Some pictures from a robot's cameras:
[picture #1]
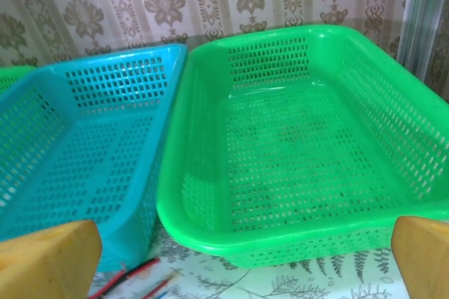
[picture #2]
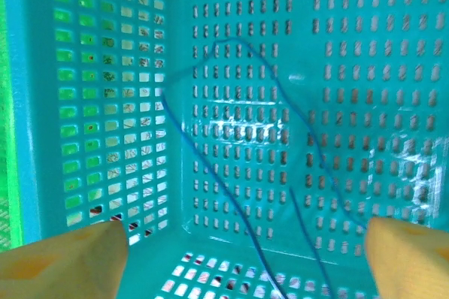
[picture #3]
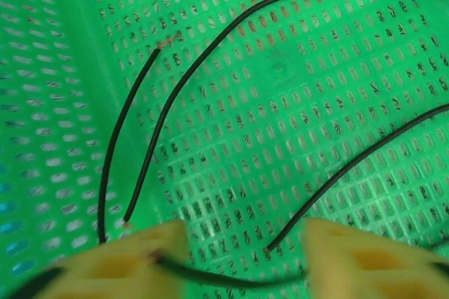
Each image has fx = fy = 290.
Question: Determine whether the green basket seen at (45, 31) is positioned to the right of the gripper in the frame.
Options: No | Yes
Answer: No

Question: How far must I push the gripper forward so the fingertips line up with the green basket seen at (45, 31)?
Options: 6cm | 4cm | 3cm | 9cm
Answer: 9cm

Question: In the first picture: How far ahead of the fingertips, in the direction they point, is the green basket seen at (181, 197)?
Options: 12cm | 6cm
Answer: 12cm

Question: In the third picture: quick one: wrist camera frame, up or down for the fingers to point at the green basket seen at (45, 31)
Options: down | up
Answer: up

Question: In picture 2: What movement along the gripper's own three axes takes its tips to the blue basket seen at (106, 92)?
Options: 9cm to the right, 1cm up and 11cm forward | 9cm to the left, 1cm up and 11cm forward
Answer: 9cm to the left, 1cm up and 11cm forward

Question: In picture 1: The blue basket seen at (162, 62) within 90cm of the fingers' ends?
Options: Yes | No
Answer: Yes

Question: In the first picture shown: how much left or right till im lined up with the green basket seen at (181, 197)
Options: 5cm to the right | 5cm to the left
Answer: 5cm to the left

